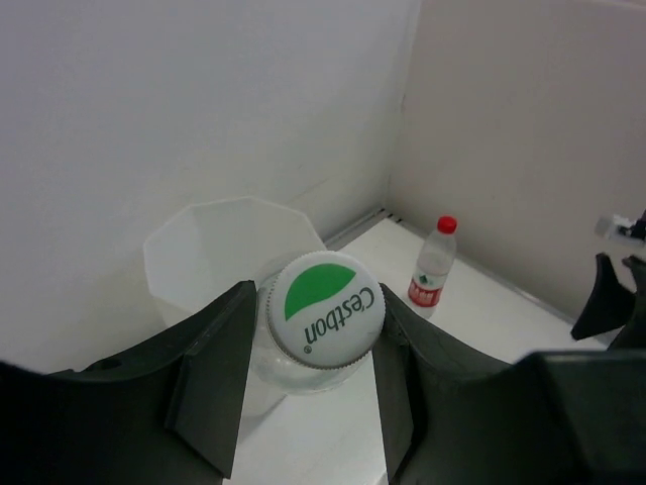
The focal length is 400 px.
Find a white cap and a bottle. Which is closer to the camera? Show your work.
White cap: pixel (326, 305), depth ≈ 11.0 cm
Bottle: pixel (438, 252), depth ≈ 70.0 cm
Comparison: 11.0 < 70.0
Closer to the camera: white cap
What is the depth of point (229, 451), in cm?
11.1
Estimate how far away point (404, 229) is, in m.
1.02
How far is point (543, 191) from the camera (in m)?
0.83
